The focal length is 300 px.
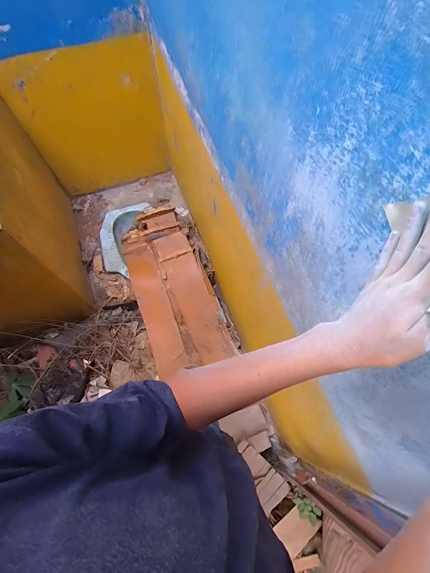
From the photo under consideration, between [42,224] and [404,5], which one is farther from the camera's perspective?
[42,224]

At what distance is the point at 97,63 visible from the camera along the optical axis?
3.934 ft

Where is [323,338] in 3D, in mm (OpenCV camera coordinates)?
(113, 54, 304)

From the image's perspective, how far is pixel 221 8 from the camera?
20.60 inches

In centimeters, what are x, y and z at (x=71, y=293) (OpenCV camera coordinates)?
(-66.4, 3.5, 141.1)

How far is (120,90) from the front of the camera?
1.33 m

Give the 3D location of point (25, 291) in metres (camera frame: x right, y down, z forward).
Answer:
(-0.786, 0.021, 1.264)

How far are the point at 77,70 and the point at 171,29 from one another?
55.5 cm

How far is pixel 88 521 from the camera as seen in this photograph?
0.19 m

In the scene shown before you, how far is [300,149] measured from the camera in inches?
17.01

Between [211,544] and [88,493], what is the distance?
0.10 metres

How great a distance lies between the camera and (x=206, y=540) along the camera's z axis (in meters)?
0.22

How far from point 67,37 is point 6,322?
1171mm

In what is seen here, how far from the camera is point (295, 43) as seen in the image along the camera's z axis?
36.8 centimetres

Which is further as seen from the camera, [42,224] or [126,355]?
[126,355]

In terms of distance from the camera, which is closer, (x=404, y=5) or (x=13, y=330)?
(x=404, y=5)

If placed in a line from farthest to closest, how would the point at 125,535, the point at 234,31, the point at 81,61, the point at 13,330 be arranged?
the point at 13,330, the point at 81,61, the point at 234,31, the point at 125,535

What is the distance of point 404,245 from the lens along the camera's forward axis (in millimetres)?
282

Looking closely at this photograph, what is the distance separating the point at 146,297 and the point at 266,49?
4.012ft

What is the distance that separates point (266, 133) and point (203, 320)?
1102 mm

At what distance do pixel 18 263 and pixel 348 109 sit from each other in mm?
1134

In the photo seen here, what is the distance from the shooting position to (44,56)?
1096 mm

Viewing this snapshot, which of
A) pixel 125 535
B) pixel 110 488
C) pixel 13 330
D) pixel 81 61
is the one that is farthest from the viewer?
pixel 13 330
